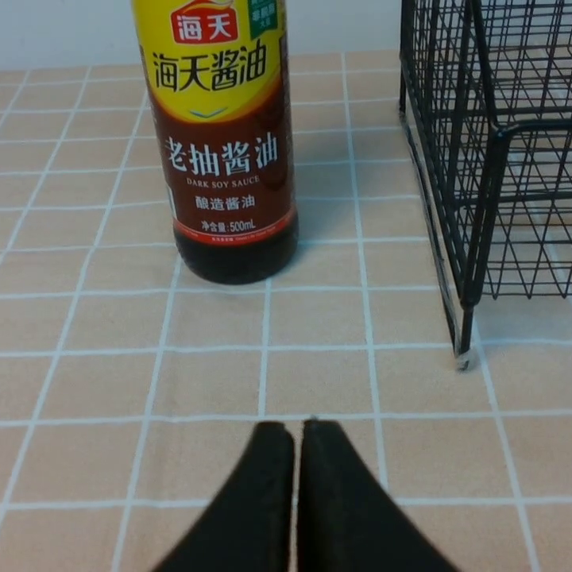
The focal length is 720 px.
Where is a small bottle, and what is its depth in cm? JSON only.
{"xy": [213, 40], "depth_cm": 28.1}
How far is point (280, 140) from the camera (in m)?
0.327
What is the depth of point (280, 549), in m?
0.079
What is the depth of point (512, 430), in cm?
29.3
